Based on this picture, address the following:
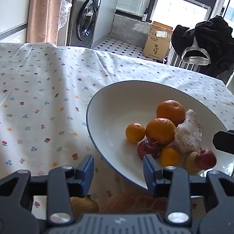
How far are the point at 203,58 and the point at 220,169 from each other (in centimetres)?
103.5

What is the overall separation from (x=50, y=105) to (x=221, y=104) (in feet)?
1.162

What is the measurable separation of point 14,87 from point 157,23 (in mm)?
2510

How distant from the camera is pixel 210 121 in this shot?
29.4 centimetres

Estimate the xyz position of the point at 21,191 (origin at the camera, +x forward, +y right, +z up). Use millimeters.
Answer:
(72, -39, -31)

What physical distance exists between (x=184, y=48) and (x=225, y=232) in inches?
48.65

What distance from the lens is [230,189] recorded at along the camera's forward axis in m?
0.077

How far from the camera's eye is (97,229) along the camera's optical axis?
55 millimetres

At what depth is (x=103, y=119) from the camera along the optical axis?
25.9 cm

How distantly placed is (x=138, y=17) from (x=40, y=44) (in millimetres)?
2507

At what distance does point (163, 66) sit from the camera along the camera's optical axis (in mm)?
495

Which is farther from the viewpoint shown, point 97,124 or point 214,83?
point 214,83

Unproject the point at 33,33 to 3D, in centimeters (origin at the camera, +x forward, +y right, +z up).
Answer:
(106.0, -50.2, 49.7)

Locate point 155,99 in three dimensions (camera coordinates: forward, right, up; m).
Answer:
(0.318, 0.062, 0.028)

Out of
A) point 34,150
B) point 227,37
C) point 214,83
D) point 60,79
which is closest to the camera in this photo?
point 34,150

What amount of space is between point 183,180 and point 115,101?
8.26 inches

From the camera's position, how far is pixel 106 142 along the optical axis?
236 millimetres

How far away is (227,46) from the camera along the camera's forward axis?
102.1 cm

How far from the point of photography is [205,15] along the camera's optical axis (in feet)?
7.603

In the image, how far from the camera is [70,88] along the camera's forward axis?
0.315m

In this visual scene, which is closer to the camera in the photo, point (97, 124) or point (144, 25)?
point (97, 124)

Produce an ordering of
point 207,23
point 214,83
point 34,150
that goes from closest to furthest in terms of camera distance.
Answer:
point 34,150 → point 214,83 → point 207,23

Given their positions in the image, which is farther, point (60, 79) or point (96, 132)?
point (60, 79)
